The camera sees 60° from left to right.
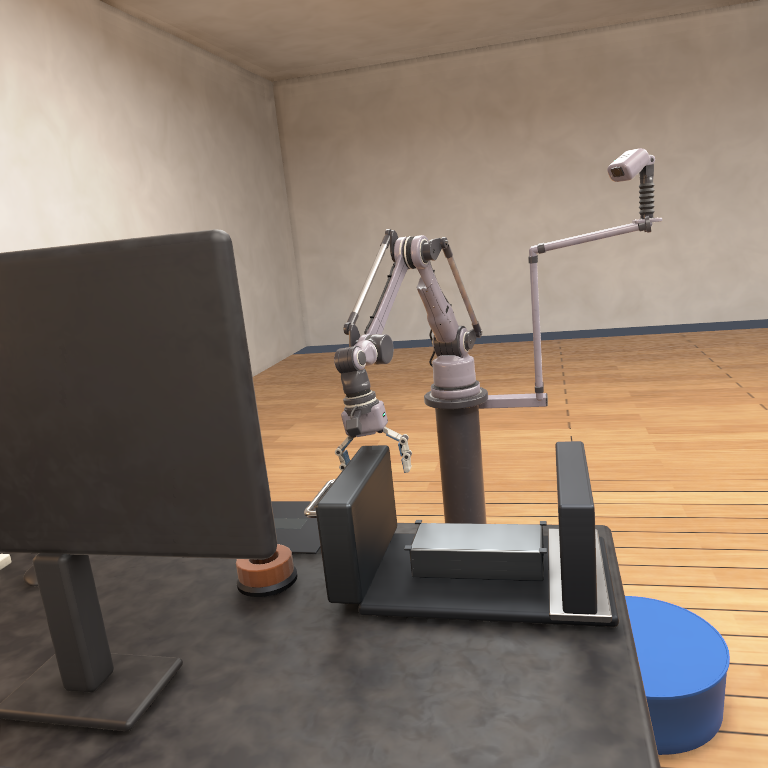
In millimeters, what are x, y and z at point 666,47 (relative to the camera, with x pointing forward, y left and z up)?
(6544, -2811, 3348)

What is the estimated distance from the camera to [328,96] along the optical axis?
24.307ft

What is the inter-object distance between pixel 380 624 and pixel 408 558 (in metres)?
0.169

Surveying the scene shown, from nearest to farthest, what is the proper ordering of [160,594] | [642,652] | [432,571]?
1. [432,571]
2. [160,594]
3. [642,652]

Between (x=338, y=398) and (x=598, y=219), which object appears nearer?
(x=338, y=398)

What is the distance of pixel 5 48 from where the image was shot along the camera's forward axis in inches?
148.28

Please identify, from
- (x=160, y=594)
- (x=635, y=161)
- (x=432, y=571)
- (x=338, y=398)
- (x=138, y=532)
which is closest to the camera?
(x=138, y=532)

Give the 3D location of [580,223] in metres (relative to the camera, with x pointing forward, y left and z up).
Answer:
(7.134, -2.131, 1.741)

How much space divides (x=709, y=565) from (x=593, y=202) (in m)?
5.387

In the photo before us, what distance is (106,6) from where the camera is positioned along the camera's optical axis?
466.9 centimetres

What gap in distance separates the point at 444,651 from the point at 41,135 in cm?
420.3

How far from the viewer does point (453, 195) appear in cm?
736.5

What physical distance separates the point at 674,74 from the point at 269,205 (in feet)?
14.385

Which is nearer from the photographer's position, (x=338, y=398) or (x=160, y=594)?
(x=160, y=594)

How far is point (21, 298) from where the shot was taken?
787 millimetres

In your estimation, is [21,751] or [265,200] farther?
[265,200]

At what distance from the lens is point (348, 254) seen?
7.809 meters

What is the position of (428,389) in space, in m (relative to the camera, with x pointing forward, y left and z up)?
(5.480, -0.371, -0.046)

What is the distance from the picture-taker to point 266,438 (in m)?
4.595

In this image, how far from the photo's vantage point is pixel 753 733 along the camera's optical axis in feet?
5.519

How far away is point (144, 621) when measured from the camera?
1119 millimetres

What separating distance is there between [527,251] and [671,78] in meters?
2.171

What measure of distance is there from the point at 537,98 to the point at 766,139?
2295 mm
